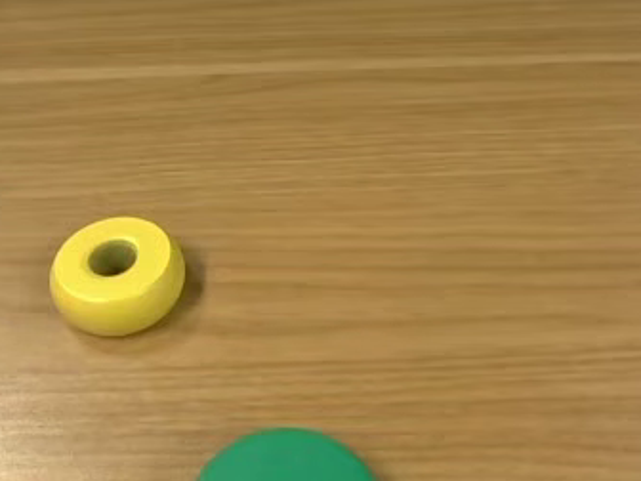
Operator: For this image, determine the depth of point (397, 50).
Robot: The z-distance from the camera to point (397, 50) is 16.4 inches.
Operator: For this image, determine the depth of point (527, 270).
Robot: The z-distance from the camera to point (527, 270) is 11.7 inches.
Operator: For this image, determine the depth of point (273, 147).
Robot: The z-distance from the camera to point (273, 147) is 13.9 inches.
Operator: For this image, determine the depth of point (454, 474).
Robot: The z-distance from the camera to point (454, 474) is 9.4 inches.
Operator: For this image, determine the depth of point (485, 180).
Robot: The z-distance from the camera to point (485, 180) is 13.2 inches.
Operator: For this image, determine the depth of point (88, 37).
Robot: The z-distance from the camera to point (88, 37) is 16.9 inches.
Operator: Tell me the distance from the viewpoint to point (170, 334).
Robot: The image puts point (170, 334) at a depth of 10.9 inches.
